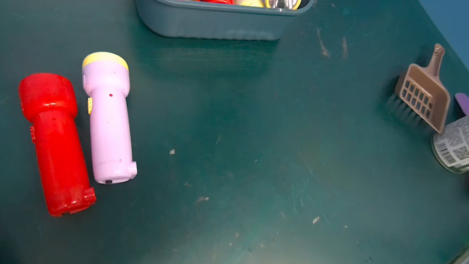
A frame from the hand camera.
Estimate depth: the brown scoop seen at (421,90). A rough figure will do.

41 centimeters.

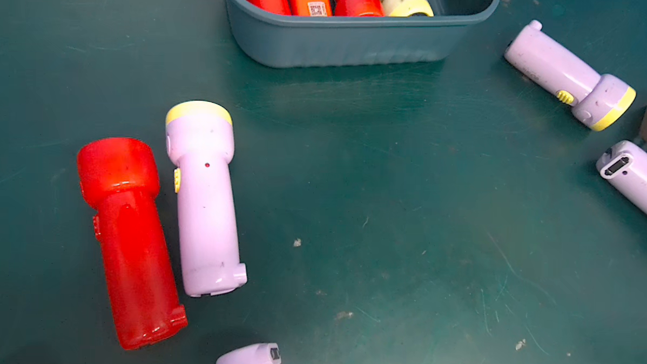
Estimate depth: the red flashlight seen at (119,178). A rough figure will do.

21 centimeters.

